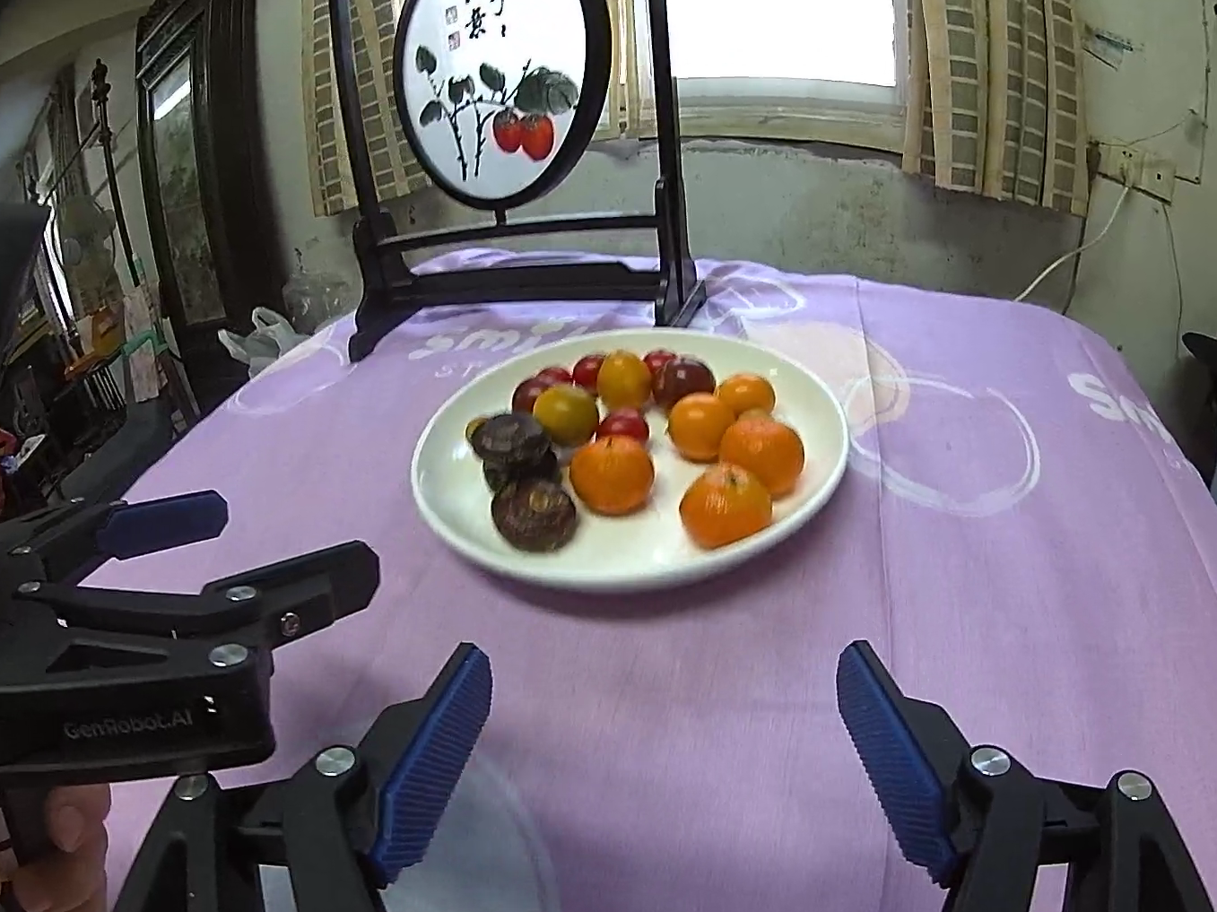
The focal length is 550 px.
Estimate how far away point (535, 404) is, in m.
0.314
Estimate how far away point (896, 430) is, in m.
0.330
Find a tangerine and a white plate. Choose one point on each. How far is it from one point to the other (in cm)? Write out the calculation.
Tangerine: at (725, 507), depth ≈ 25.2 cm
White plate: at (461, 499), depth ≈ 30.3 cm
Difference across the image ≈ 14.5 cm
Depth difference = 30.3 - 25.2 = 5.1 cm
Straight-line distance = sqrt(difference across the image^2 + depth difference^2) = sqrt(14.5^2 + 5.1^2) = 15.4 cm
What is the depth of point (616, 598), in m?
0.260
